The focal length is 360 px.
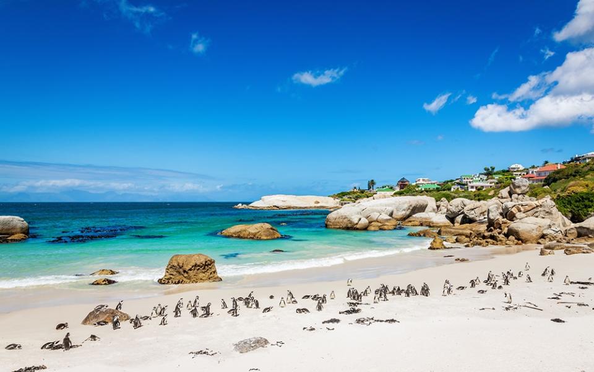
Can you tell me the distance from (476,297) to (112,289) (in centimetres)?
1498

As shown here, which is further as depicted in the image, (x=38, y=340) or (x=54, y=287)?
(x=54, y=287)

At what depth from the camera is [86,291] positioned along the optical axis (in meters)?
15.6

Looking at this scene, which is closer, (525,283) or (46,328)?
(46,328)

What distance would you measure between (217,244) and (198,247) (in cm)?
197

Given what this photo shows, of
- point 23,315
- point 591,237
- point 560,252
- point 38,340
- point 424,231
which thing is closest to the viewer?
point 38,340

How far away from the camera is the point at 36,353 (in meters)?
8.84

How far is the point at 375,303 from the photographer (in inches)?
502

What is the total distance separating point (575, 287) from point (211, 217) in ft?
199

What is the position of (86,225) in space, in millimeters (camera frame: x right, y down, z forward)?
(-30823, 5748, 52656)

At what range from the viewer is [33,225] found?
5128 centimetres

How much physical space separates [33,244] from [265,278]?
24.7 metres

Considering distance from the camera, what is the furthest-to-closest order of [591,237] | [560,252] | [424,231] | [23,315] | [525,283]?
[424,231], [591,237], [560,252], [525,283], [23,315]

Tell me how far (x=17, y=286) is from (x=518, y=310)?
2044 cm

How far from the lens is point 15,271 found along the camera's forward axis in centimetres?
1956

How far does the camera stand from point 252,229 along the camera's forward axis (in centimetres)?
3541

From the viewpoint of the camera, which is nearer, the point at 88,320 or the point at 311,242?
the point at 88,320

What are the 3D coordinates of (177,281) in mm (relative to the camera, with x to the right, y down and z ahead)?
(-5595, 4461, 16906)

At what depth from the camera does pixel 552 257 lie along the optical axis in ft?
70.2

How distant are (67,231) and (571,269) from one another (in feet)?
158

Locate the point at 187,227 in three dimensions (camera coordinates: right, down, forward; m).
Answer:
(-14.80, 5.54, 48.50)

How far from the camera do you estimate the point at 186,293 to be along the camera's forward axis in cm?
1515

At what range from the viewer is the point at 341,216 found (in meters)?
46.2
